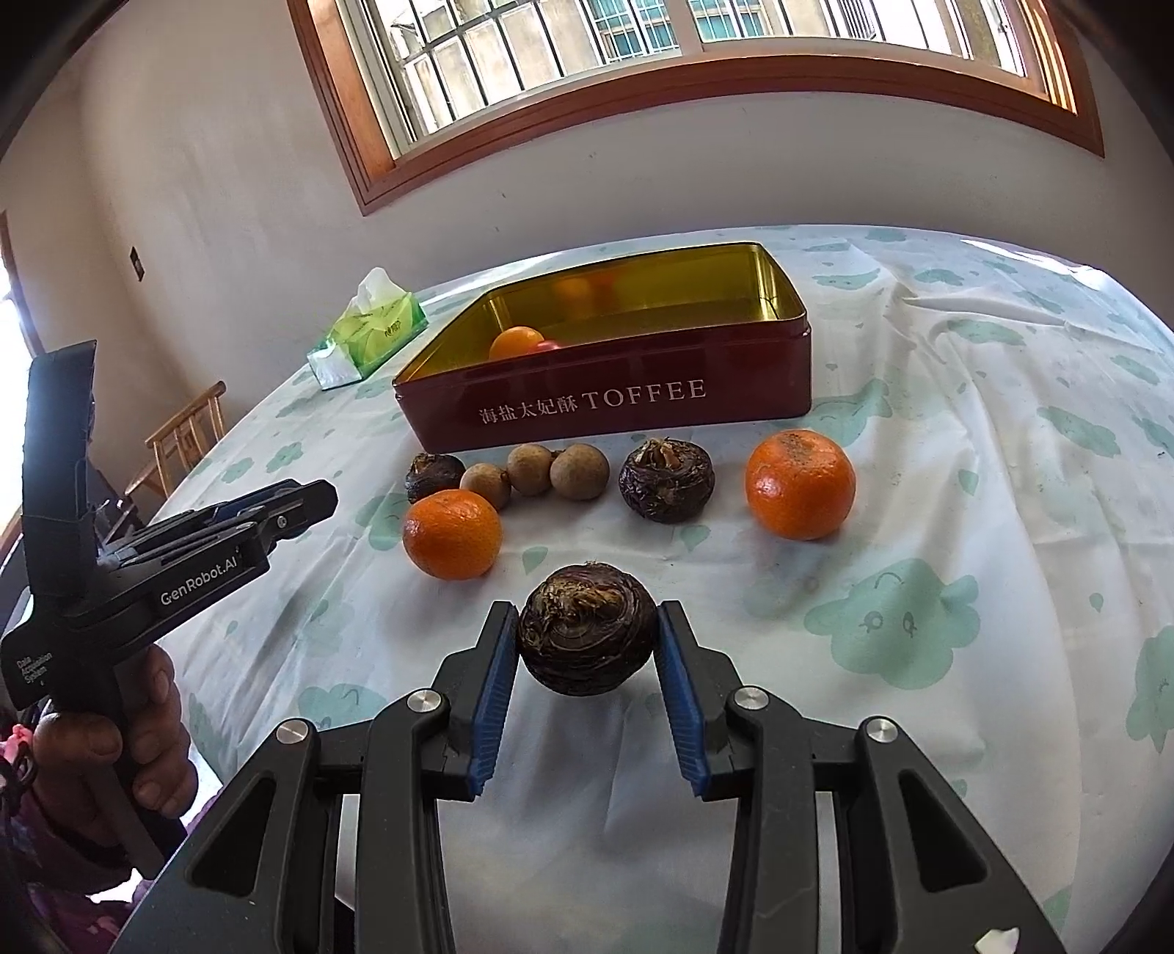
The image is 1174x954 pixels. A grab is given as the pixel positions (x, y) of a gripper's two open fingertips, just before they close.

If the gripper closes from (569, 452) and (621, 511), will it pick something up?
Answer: No

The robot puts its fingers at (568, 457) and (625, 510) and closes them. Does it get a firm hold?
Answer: No

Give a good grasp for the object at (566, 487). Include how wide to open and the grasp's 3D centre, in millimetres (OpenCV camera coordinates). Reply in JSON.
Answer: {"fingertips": [[544, 520], [616, 449]], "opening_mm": 50, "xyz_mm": [-1, -8, 200]}

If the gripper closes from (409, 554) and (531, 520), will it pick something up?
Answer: Yes

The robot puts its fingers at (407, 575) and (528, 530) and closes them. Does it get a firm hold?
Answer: Yes

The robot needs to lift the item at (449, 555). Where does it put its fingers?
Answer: [[404, 592], [522, 510]]

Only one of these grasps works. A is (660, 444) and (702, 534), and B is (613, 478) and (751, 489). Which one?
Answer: A

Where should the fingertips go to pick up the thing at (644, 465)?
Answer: [[674, 436], [710, 538]]

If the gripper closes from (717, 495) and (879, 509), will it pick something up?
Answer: Yes

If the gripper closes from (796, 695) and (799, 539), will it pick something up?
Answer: No

